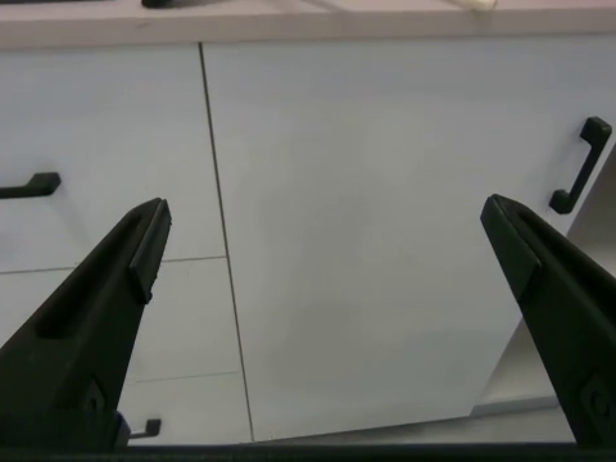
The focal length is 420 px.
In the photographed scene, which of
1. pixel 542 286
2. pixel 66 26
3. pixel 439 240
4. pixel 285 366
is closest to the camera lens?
pixel 542 286

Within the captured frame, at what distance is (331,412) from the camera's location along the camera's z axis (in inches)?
26.90

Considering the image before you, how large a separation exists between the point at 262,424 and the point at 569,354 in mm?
670

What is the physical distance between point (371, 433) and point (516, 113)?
67.8 centimetres

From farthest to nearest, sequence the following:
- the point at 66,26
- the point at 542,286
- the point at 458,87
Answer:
the point at 458,87 → the point at 66,26 → the point at 542,286

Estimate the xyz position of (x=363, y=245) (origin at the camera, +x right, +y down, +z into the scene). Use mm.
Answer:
(61, 17, 464)

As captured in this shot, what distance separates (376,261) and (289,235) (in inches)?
4.30

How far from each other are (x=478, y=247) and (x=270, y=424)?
440 millimetres

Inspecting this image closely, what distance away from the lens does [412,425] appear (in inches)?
33.11

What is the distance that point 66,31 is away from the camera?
0.29 metres

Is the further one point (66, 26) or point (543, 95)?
point (543, 95)

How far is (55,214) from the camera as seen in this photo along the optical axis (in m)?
0.40

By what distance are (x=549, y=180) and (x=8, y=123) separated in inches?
20.02

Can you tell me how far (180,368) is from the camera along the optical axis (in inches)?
22.18

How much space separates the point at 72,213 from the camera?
39.6 centimetres

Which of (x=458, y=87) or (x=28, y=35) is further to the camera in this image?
(x=458, y=87)

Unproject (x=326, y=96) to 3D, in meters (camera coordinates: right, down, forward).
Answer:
(0.015, -0.111, 0.352)

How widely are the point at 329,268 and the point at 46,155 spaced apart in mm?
297

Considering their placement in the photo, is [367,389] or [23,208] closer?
[23,208]

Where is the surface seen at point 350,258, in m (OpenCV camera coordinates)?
(0.048, 0.031, 0.474)

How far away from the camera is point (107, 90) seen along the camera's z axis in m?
0.33

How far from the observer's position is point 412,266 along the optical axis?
49.5 cm

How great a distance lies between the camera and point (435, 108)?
1.220ft
